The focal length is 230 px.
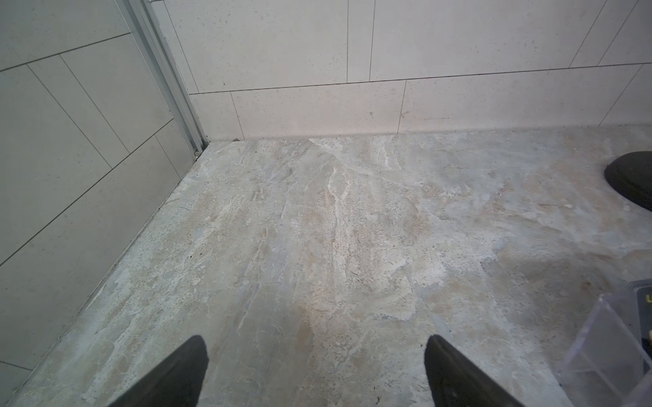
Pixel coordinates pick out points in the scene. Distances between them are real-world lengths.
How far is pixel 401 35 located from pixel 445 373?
0.420 metres

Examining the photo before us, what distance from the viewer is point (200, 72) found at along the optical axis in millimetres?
402

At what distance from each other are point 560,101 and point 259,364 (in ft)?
1.847

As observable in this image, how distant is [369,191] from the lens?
295mm

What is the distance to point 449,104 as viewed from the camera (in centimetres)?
39.3

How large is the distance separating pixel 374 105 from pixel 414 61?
0.276 feet

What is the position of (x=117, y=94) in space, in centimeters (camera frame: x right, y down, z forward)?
(-26.0, -14.8, 29.9)

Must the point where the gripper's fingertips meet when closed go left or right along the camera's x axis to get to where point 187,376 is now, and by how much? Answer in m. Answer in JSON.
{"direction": "left", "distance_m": 0.045}

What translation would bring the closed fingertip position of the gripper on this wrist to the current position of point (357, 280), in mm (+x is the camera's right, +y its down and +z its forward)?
(38, 8, 116)

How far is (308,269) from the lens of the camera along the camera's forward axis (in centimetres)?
22.4

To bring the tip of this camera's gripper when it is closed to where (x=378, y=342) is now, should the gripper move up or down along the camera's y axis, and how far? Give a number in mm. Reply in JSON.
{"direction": "down", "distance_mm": 43}

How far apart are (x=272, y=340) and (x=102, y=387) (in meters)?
0.131

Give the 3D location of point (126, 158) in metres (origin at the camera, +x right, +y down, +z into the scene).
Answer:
(-0.259, -0.071, 0.312)

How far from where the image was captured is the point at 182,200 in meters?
0.323

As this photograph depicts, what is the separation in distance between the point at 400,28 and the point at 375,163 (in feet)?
0.651

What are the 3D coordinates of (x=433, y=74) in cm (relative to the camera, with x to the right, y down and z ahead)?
(19.3, -21.4, 37.4)

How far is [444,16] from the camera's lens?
32.9cm

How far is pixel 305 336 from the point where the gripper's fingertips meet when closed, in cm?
9.8

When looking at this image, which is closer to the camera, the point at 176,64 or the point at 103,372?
the point at 103,372

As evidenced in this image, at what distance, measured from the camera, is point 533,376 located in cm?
15.3

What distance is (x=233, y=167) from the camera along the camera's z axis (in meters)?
0.370

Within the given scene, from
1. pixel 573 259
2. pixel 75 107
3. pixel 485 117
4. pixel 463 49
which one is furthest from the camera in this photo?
pixel 485 117

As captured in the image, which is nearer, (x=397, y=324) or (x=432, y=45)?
(x=397, y=324)

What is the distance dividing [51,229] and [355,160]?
36.4cm

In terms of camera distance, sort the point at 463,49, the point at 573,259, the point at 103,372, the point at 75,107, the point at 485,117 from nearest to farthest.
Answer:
1. the point at 103,372
2. the point at 573,259
3. the point at 75,107
4. the point at 463,49
5. the point at 485,117

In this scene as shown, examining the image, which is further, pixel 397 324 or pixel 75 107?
pixel 75 107

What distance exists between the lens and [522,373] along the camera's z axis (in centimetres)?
15.5
